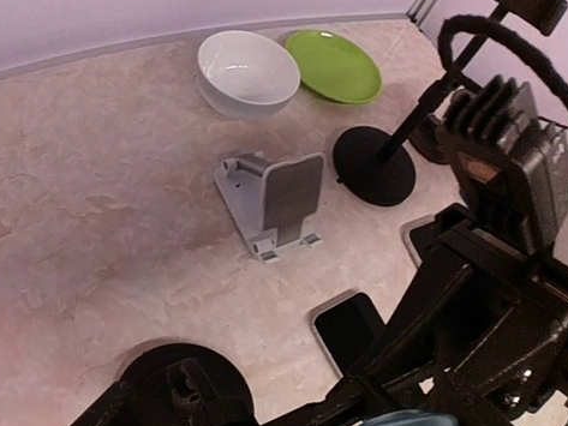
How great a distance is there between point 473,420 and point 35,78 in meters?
0.517

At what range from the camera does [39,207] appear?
357mm

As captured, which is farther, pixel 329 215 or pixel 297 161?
pixel 329 215

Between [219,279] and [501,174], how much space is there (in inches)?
12.30

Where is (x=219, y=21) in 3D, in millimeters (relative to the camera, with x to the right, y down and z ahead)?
(-95, -281, 574)

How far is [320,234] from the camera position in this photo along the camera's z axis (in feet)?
1.470

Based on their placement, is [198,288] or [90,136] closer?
[198,288]

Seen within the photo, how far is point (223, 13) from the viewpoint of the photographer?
0.568 meters

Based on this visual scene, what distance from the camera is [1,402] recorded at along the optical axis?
10.48 inches

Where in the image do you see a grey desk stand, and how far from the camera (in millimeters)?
[275, 202], 366 millimeters

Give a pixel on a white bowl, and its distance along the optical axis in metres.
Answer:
[247, 72], 0.495 metres

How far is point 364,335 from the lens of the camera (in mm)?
397

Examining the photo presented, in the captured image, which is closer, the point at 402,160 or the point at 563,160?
the point at 563,160

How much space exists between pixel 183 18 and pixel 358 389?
537mm

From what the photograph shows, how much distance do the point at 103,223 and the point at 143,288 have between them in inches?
2.88

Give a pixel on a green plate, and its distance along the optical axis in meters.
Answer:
(334,65), 0.586 meters

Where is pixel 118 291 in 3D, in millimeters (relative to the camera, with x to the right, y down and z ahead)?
(-144, 69, 348)

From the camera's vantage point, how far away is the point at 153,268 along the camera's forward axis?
370 mm

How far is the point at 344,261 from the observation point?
44.1cm

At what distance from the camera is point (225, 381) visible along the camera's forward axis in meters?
0.338
